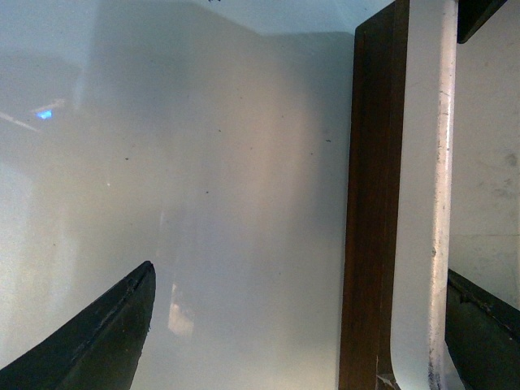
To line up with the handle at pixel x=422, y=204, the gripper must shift right.
